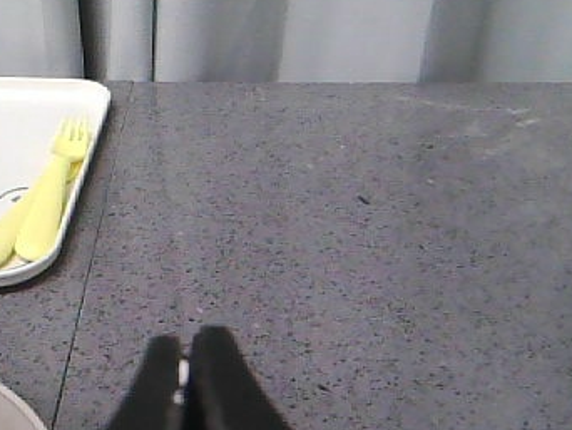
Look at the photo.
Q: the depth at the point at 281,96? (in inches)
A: 26.8 inches
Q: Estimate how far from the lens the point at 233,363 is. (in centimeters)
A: 10.3 centimeters
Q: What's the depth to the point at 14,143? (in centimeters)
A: 57.8 centimeters
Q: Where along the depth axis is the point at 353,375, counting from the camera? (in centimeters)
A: 41.2 centimeters
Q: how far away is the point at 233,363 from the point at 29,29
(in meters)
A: 0.627 meters
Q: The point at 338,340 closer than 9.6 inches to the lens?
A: no
